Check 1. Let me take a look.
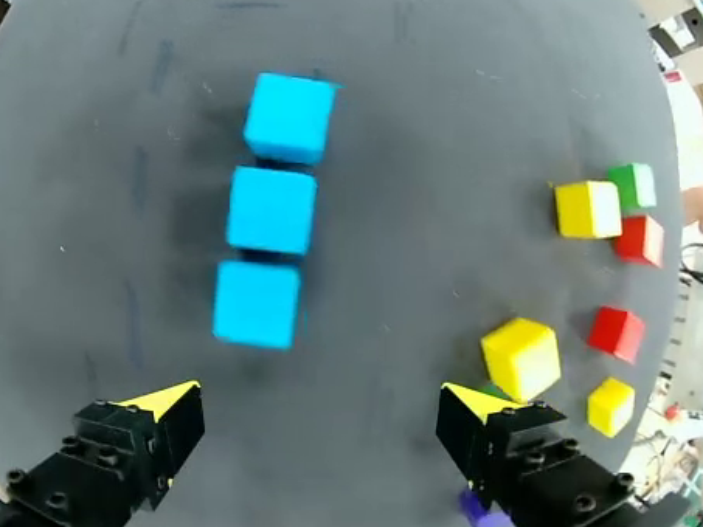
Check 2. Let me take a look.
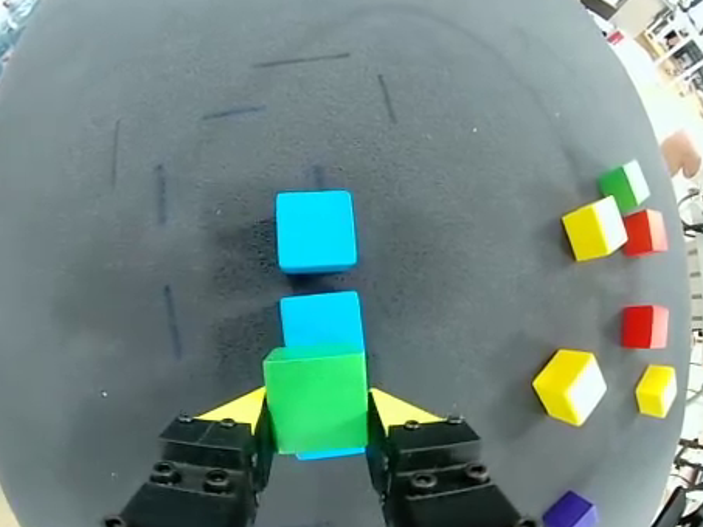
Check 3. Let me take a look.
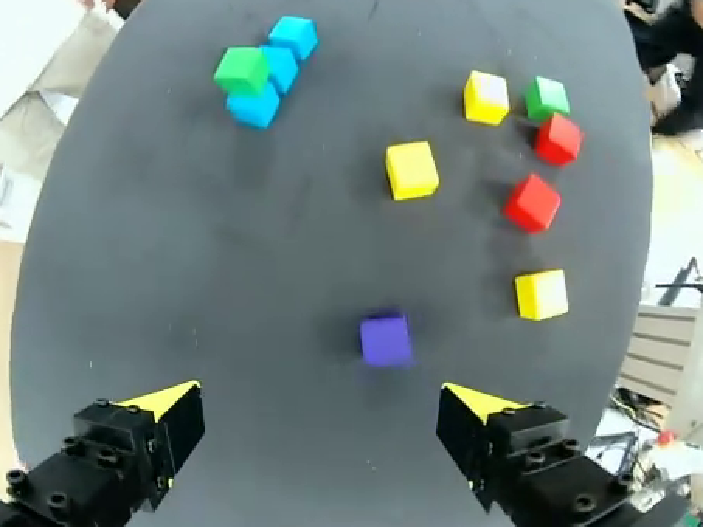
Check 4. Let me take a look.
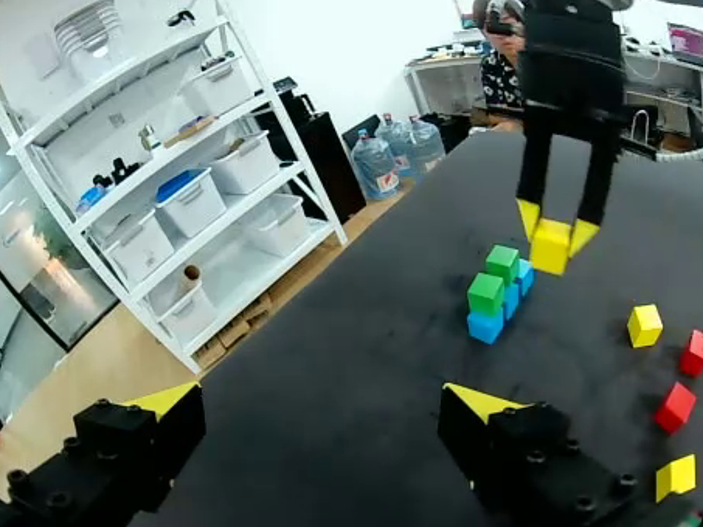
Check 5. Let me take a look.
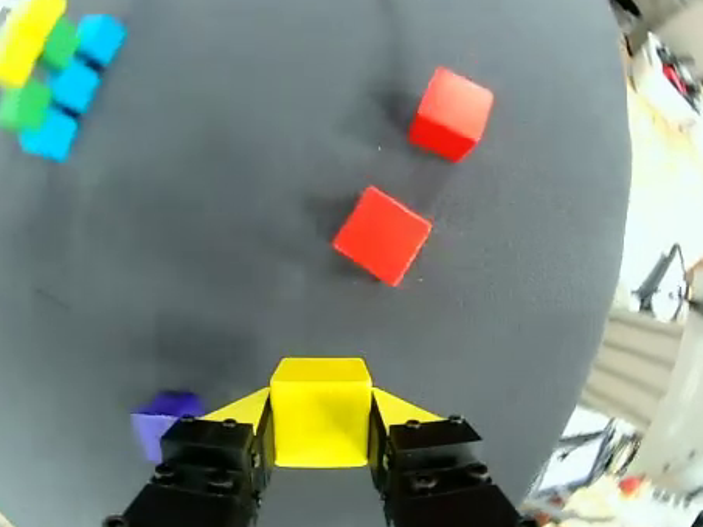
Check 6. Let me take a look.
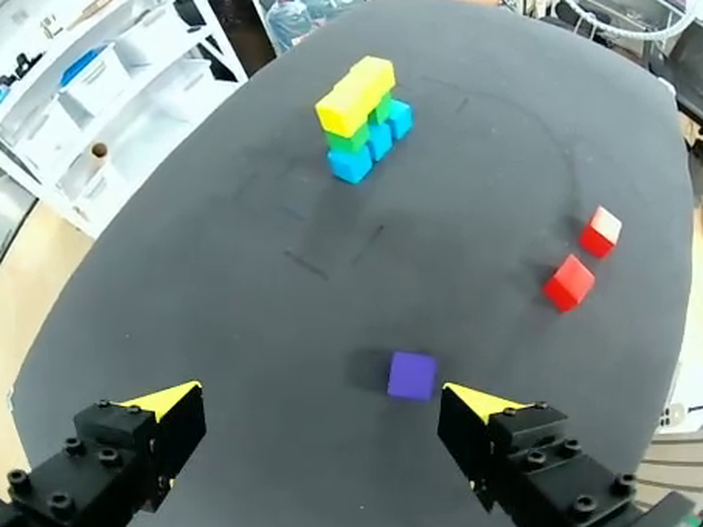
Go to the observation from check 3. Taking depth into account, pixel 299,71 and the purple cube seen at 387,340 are 23.7 cm apart.
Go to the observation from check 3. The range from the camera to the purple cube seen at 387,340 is 20.6 cm.
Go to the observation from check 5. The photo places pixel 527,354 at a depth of 16.0 cm.
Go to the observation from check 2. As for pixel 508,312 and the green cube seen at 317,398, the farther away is pixel 508,312.
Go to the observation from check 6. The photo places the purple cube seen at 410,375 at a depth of 20.8 cm.
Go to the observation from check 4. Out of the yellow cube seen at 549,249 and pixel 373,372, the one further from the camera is pixel 373,372.
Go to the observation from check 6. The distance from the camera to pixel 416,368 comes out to 20.9 cm.
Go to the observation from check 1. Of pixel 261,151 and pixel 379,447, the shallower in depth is pixel 261,151.
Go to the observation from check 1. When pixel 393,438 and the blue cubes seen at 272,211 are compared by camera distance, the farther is pixel 393,438.
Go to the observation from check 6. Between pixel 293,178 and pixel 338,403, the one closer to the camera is pixel 338,403.
